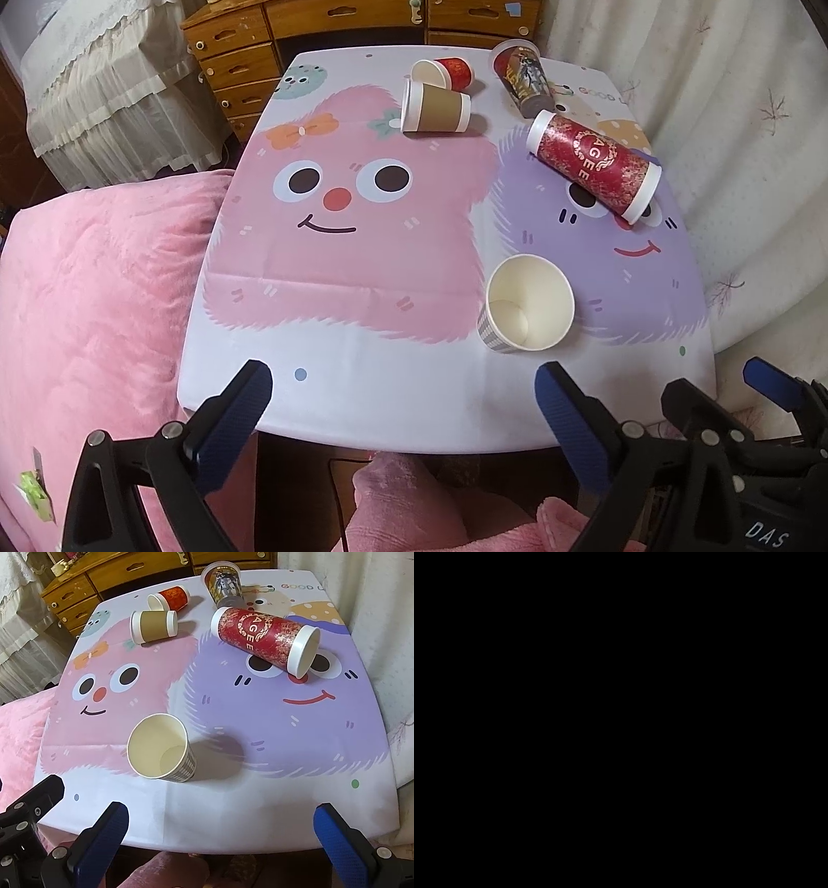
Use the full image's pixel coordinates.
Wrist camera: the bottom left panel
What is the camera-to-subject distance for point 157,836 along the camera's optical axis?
0.275 metres

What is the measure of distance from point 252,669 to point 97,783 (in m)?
0.322

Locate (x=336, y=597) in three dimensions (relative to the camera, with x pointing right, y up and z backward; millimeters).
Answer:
(294, 297, -399)

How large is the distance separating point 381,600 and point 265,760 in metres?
0.323

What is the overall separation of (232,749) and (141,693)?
0.196 metres

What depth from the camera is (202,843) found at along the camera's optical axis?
0.261 metres

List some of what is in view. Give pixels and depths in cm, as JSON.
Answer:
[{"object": "tall red cup", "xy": [266, 641], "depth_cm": 30.5}, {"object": "small red cup", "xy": [169, 597], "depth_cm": 42.9}, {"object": "printed cup", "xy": [223, 584], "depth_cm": 39.7}, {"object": "brown cup", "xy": [155, 626], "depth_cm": 39.9}]

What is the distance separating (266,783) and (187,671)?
0.233 meters

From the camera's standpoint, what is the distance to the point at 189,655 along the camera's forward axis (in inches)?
15.97

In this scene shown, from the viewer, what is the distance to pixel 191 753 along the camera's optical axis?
0.873ft

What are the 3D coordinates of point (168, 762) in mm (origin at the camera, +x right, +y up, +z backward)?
(-57, -61, -316)

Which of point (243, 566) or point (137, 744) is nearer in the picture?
point (137, 744)

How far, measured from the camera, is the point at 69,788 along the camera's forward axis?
338 millimetres

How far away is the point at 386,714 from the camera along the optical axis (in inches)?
11.44

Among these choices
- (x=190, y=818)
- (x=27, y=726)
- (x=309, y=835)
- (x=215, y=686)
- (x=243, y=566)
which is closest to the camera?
(x=309, y=835)

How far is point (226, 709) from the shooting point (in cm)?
33.9

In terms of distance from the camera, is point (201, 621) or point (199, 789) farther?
point (201, 621)

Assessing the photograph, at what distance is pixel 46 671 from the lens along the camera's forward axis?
1.268 m
